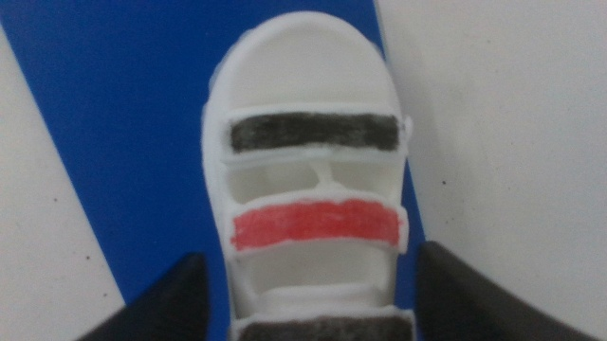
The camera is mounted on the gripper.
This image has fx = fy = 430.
The distance from the camera to the shoe seen at 308,189 is 0.109 m.
Relative to where the gripper currently aims, the shoe seen at 308,189 lies 0.003 m to the left and 0.028 m up.
